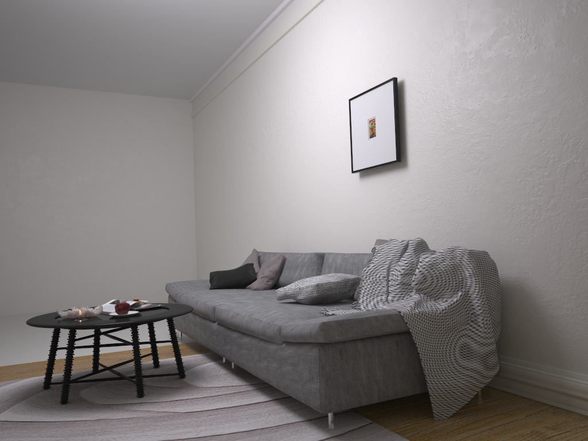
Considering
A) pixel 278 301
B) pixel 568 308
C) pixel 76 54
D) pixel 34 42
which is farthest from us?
pixel 76 54

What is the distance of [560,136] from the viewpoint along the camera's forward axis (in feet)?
7.89

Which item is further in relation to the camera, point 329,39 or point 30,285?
point 30,285

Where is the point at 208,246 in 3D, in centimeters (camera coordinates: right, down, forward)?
(-157, 38, 755)

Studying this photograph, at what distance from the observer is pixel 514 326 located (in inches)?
105

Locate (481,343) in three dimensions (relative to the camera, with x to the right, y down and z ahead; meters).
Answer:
(0.79, 0.58, 2.39)

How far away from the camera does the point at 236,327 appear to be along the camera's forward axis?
3.01 meters

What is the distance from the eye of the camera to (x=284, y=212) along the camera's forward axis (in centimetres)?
517

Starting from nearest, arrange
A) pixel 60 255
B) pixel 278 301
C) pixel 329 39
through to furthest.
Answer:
pixel 278 301 < pixel 329 39 < pixel 60 255

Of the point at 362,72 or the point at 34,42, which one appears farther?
the point at 34,42

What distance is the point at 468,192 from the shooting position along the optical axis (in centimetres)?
293

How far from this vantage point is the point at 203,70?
22.7 feet

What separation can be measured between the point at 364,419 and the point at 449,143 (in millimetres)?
1664

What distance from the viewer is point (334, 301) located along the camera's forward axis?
3.14m

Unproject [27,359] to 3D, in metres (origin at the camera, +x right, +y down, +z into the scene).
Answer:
(-2.25, 1.09, 4.00)

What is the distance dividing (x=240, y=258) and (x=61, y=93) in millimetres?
3750

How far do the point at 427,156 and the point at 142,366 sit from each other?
2.40 m

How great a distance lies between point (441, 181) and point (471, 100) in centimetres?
51

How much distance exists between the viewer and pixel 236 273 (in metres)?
4.41

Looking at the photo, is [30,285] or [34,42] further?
[30,285]

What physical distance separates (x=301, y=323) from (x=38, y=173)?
6.28m

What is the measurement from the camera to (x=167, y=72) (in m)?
6.92

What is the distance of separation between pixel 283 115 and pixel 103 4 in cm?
203
